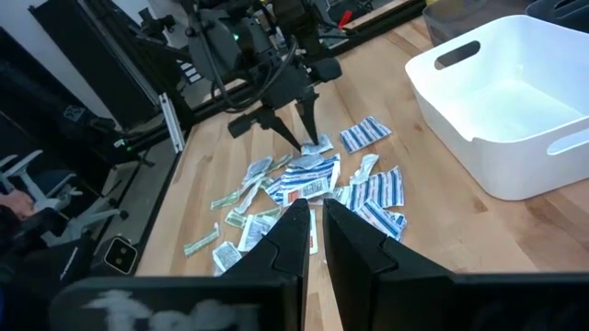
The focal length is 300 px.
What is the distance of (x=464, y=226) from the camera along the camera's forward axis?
274 mm

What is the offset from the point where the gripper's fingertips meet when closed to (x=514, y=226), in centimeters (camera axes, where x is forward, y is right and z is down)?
(14.6, 18.0, 3.5)

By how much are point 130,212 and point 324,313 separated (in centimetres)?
265.1

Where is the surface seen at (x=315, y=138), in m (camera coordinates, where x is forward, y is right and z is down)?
(0.463, 0.035, -0.041)

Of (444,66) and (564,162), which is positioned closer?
(564,162)

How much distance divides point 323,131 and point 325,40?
0.334 metres

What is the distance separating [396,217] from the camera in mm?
309

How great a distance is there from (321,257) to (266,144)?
0.272m

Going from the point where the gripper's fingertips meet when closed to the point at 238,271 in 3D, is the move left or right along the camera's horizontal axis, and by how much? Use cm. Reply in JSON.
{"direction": "left", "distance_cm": 2.1}

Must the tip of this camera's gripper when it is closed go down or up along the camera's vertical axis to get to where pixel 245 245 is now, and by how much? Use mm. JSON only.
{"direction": "down", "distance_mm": 81}

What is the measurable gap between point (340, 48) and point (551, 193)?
1.769ft

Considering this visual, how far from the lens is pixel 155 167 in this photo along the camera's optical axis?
3.016m

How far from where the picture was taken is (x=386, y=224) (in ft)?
1.010

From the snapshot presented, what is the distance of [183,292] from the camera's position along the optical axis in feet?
0.114

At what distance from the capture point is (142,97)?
3.662m

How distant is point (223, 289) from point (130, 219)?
9.095 feet

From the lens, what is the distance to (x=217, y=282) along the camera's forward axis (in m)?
0.035

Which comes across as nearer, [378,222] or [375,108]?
[378,222]

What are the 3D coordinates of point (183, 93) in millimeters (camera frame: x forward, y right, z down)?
(792, -288, -189)

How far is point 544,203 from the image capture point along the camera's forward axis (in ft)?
0.845

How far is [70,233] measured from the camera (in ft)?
7.890

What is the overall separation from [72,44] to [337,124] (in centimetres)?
398.6

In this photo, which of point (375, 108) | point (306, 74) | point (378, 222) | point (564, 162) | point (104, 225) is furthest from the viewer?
point (104, 225)

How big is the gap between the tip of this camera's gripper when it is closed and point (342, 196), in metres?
0.260

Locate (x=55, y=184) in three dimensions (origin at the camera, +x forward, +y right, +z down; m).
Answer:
(2.395, -1.911, 0.159)

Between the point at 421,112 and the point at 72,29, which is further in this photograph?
the point at 72,29

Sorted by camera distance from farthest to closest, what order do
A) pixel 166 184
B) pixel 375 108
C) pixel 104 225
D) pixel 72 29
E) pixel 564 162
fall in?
pixel 72 29, pixel 104 225, pixel 166 184, pixel 375 108, pixel 564 162
